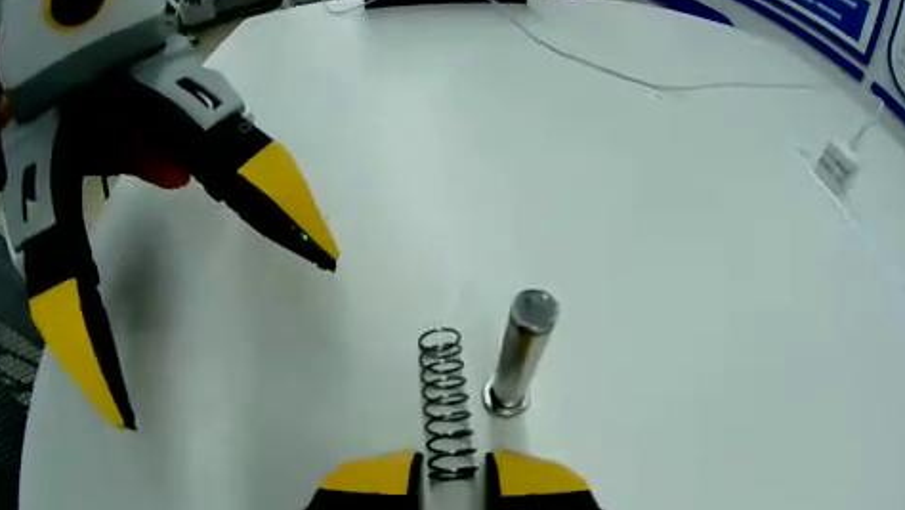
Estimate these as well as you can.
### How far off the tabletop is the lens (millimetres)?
It's 135 millimetres up.

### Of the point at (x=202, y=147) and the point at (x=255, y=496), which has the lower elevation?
The point at (x=255, y=496) is lower.

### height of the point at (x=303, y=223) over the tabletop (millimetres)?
Its height is 48 millimetres.

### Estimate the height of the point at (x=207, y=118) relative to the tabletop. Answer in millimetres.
It's 75 millimetres up.

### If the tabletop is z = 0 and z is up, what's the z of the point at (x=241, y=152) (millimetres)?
Its height is 65 millimetres.

